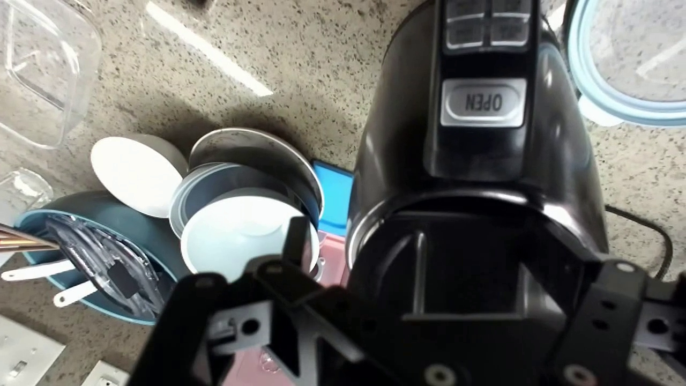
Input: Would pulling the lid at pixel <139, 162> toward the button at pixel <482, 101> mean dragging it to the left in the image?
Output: no
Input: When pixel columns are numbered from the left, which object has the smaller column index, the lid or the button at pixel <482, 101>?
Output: the lid
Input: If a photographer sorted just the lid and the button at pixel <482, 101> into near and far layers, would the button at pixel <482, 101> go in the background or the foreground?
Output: the foreground
